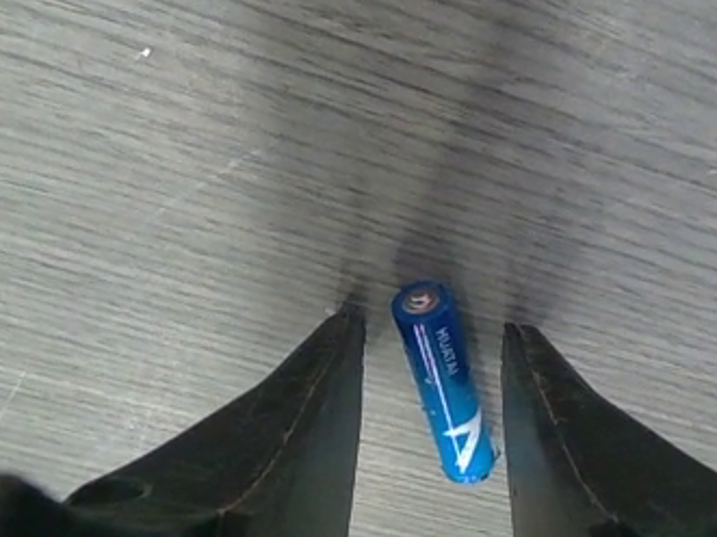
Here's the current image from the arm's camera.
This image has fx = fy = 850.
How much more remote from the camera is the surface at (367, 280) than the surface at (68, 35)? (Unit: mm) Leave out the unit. 23
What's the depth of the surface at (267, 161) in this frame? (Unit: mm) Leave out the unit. 132
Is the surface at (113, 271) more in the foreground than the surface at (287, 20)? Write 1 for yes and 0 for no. 0
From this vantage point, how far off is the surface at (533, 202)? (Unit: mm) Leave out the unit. 134
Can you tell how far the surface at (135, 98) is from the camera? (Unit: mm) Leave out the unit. 127
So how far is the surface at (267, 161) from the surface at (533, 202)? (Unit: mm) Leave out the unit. 42
